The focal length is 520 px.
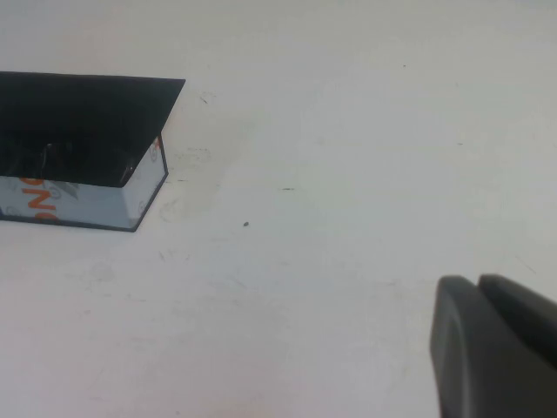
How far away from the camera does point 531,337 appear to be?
9.1 centimetres

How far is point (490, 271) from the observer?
309 millimetres

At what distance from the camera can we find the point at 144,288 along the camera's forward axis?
305 mm

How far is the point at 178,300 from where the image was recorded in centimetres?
29.8

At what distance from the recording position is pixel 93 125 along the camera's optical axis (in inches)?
14.45

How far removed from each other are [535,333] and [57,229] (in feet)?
1.035

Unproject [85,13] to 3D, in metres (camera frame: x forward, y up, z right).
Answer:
(0.645, 0.246, -0.226)

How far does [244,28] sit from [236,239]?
355 millimetres

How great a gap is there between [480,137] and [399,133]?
0.207ft

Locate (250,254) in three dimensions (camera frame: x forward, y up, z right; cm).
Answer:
(32.4, -2.5, -1.3)

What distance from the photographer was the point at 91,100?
1.284ft

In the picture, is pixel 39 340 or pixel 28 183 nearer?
pixel 39 340

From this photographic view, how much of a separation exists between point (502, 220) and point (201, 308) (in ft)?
0.664

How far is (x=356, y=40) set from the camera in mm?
574

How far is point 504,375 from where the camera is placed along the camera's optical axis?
7.5 cm

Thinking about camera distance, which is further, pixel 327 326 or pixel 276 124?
pixel 276 124

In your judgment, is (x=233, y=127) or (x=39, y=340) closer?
(x=39, y=340)

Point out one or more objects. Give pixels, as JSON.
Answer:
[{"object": "glasses", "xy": [52, 157]}]
